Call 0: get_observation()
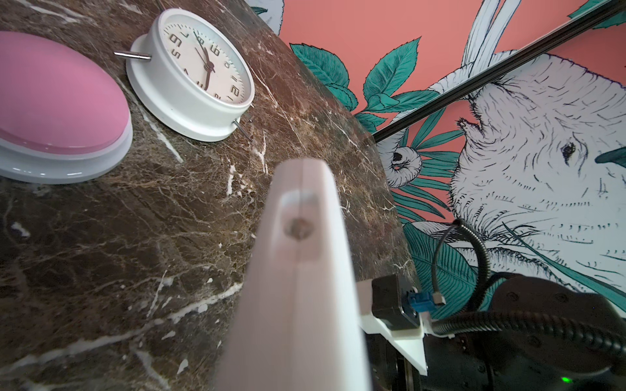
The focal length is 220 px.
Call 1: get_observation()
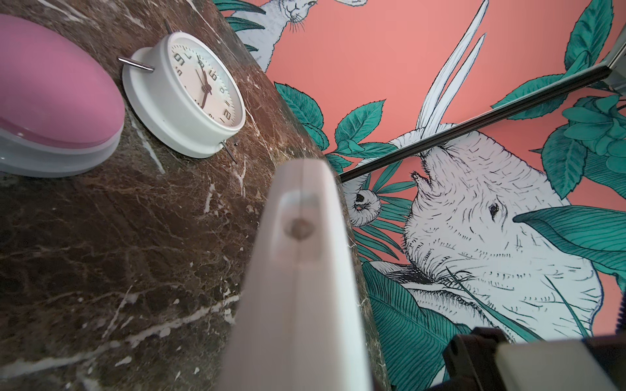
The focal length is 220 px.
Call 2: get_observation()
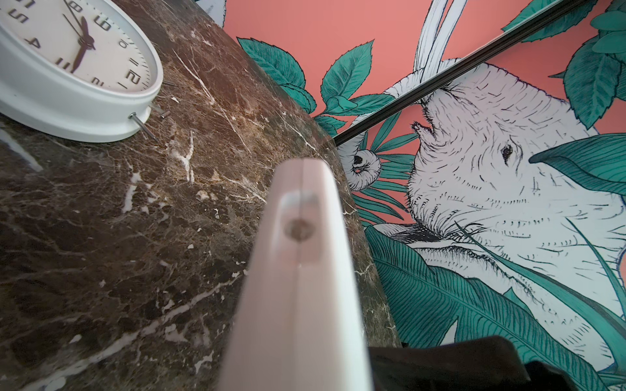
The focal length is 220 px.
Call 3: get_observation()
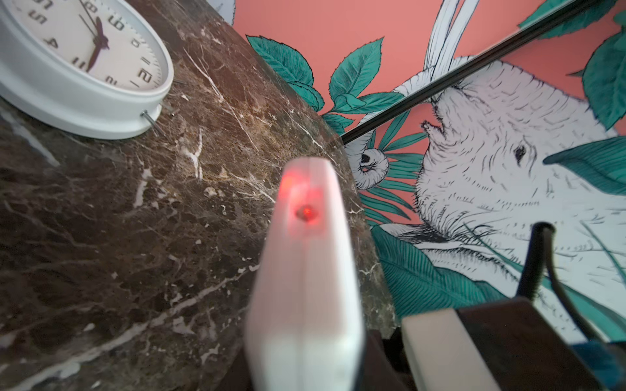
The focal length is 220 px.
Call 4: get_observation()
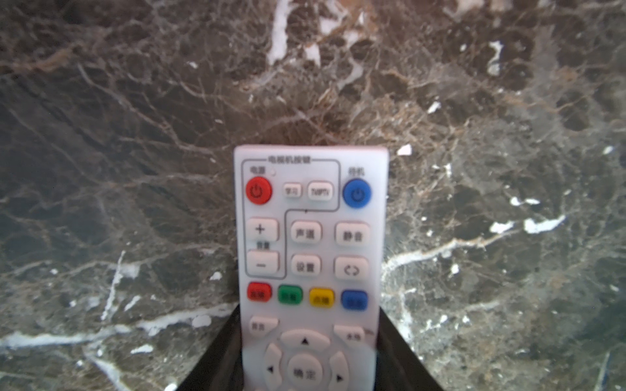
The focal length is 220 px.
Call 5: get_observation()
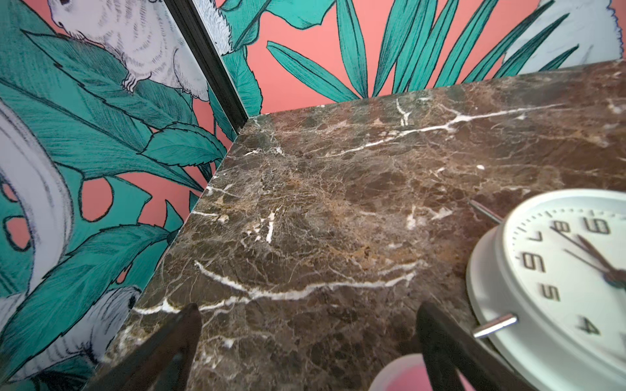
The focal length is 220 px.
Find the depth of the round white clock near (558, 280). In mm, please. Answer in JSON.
{"value_mm": 120}
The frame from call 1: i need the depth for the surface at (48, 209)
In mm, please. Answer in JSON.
{"value_mm": 132}
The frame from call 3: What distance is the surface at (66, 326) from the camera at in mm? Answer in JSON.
{"value_mm": 135}
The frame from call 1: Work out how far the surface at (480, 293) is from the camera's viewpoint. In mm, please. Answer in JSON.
{"value_mm": 675}
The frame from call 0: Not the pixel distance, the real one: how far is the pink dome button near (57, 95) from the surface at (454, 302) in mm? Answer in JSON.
{"value_mm": 915}
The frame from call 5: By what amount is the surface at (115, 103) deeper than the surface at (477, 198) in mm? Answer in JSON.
{"value_mm": 67}
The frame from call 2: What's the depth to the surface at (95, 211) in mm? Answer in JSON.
{"value_mm": 168}
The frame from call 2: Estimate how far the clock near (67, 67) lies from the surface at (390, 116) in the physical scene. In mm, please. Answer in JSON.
{"value_mm": 906}
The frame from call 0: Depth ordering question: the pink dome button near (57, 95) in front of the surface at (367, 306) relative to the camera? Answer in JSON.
{"value": true}
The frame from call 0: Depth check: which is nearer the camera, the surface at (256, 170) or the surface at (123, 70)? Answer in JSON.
{"value": "surface at (123, 70)"}
